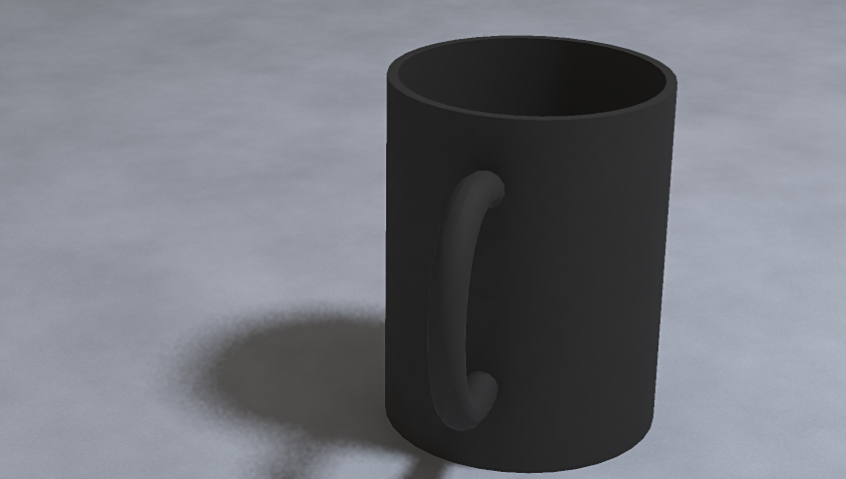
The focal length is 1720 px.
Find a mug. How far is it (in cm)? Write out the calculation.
Location: (534, 248)
Edge pixels: (386, 249), (665, 259)
Size in pixels = sqrt((665 - 386)^2 + (259 - 249)^2) = 279 px
Actual size ≈ 7.9 cm
Depth = focal length * actual size / size in pixels = 1720 * 7.9 / 279 = 48.7 cm
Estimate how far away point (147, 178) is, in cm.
70.1
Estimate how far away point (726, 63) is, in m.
0.86
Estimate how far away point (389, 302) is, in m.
0.50
